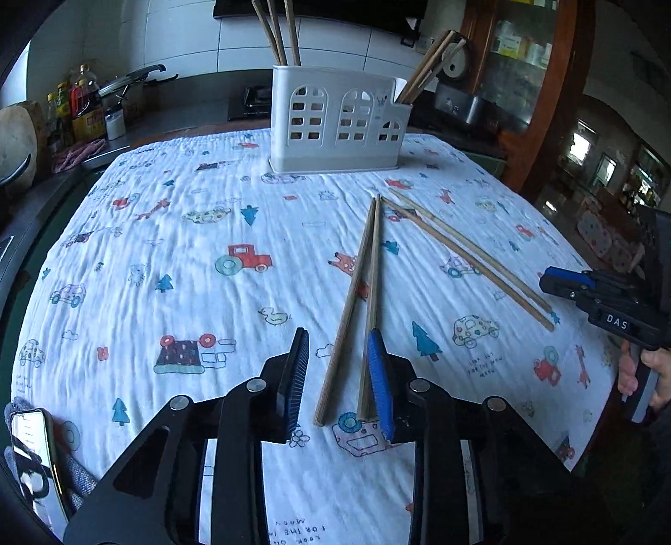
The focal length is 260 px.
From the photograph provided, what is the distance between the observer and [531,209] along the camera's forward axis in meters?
0.391

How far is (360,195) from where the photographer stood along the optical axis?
29.3cm

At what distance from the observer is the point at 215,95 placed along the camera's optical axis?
79.4cm

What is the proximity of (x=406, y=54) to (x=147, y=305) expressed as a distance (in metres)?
1.423

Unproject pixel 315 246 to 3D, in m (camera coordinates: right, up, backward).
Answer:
(-0.020, 0.022, -0.222)

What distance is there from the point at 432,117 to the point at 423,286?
1.107m

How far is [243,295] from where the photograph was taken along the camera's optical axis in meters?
0.175

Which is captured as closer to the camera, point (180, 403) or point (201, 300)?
point (180, 403)

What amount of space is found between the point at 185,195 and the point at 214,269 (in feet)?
0.457

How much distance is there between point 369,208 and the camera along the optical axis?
0.277m

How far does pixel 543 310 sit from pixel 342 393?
224 millimetres

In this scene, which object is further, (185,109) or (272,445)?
(185,109)

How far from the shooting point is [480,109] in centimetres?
79.4

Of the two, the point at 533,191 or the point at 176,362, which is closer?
the point at 176,362

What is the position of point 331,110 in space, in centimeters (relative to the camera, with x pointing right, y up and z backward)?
(-0.8, 19.4, -27.1)

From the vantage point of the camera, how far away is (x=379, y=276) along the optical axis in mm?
207

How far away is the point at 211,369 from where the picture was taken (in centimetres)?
13.4

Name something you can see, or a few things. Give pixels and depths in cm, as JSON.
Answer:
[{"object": "printed cloth", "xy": [235, 294], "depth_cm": 17.6}, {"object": "white caddy", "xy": [340, 122], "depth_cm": 28.5}, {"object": "counter", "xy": [126, 260], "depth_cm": 17.7}]
